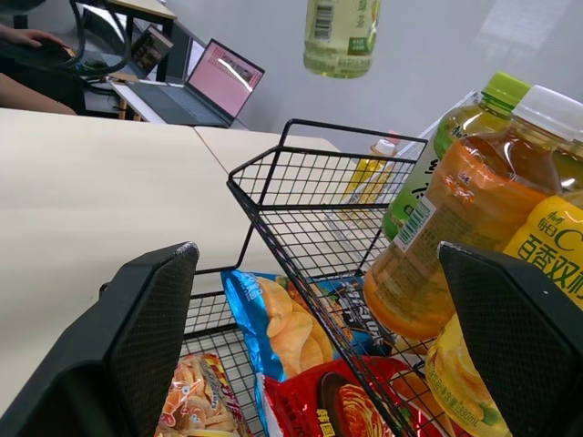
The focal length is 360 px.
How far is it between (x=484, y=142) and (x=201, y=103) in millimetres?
1214

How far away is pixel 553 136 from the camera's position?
16.3cm

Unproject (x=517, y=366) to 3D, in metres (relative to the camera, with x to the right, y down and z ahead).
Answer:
(0.044, 0.028, 0.068)

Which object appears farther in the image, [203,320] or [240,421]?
[203,320]

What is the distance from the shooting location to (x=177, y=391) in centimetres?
25.4

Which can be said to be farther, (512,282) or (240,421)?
(240,421)

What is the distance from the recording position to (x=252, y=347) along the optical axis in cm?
28.2

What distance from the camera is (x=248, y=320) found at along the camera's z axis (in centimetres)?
30.0

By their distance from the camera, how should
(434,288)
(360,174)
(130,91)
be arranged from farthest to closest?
1. (130,91)
2. (360,174)
3. (434,288)

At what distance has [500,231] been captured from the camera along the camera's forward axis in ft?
0.544

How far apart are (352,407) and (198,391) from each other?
11.3 cm

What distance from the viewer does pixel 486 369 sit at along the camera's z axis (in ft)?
0.260

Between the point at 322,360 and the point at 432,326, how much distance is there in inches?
4.15

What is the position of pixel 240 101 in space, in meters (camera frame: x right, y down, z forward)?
(-0.175, -0.398, 1.173)

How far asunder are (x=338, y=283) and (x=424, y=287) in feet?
0.591

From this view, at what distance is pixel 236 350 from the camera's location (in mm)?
367

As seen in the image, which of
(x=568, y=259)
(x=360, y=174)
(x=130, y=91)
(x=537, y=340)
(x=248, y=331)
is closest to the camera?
(x=537, y=340)

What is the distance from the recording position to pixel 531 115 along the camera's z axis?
0.541 ft

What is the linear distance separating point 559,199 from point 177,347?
16.2cm

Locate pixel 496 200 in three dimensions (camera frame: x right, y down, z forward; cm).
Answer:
(9.2, -1.0, 16.1)

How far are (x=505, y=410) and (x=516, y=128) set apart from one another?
0.479 feet

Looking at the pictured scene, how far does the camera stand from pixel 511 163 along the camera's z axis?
0.163m

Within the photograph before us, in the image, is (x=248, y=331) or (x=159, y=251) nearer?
(x=159, y=251)
